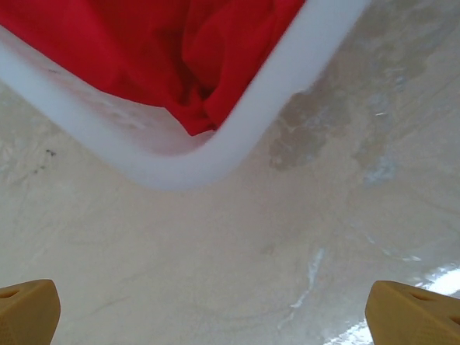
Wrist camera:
Query: The red t-shirt near x=157, y=54 on the left side of the tool? Return a boolean.
Result: True
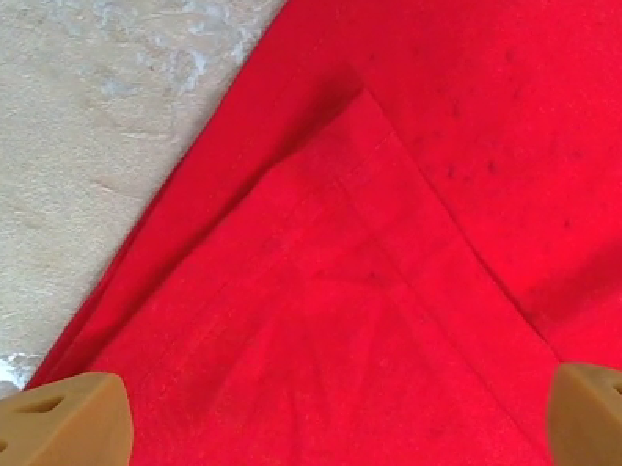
Query: The red cloth near x=366, y=270 on the left side of the tool? Return a boolean.
Result: False
